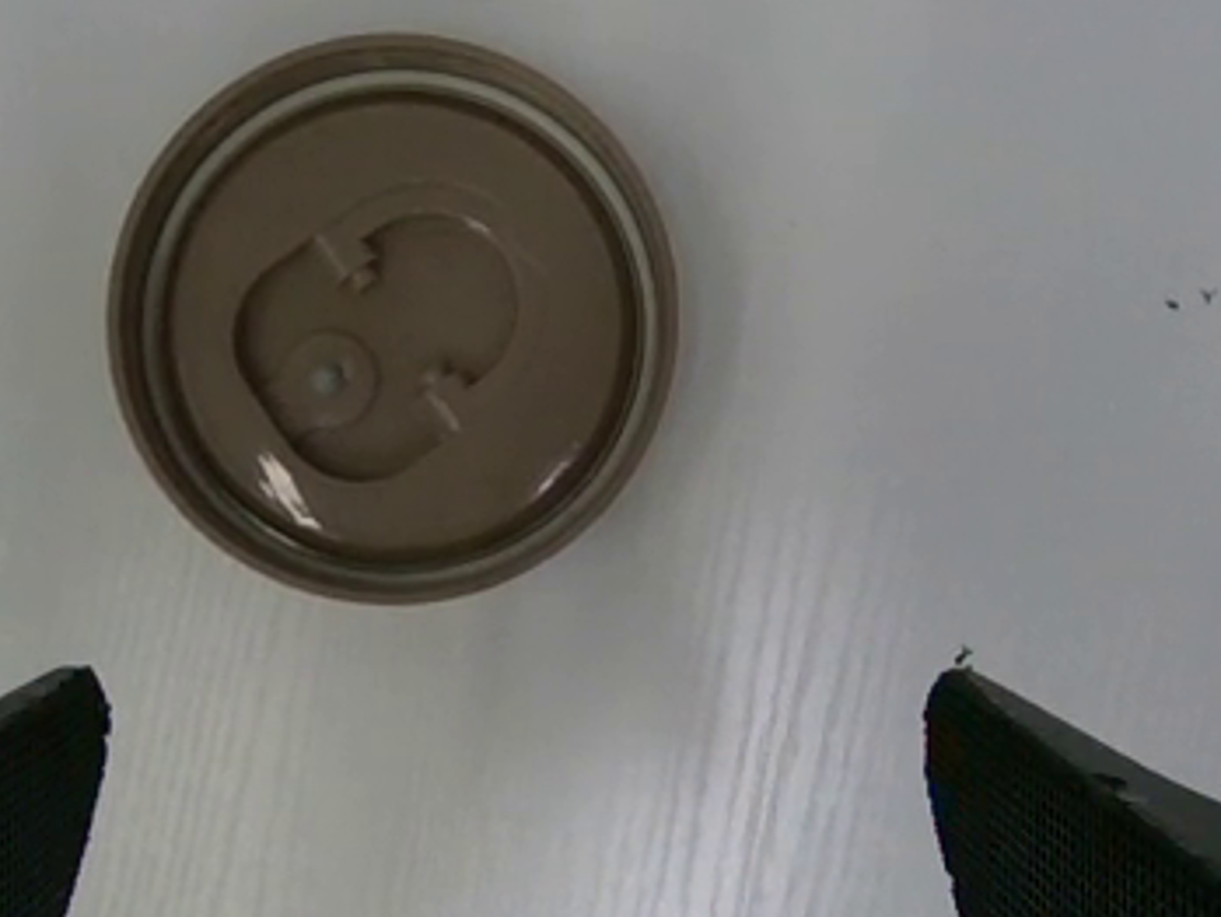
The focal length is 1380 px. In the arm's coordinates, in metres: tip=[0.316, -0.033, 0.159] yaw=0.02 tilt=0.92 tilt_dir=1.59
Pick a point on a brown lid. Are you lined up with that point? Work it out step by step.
Brown lid: at (393, 316)
Where the gripper would land, going straight down: (512, 642)
Gap right in the image ≈ -0.026 m
Gap up in the image ≈ 0.070 m
Image right, in the arm's axes = (cos(yaw), sin(yaw)) = (cos(0.02), sin(0.02)) = (1.000, 0.020)
Image up, in the arm's axes = (-sin(yaw), cos(yaw)) = (-0.020, 1.000)
Move = gap right * image right + gap up * image up = -0.026 * (1.000, 0.020) + 0.070 * (-0.020, 1.000) = (-0.027, 0.069) m
Target = tip + move = (0.316, -0.033) + (-0.027, 0.069) = (0.289, 0.036) m
Length of the move = sqrt((-0.027)^2 + 0.069^2) = 0.074 m
Lined up (within 0.02 m)? 0.074 >= 0.02, so no
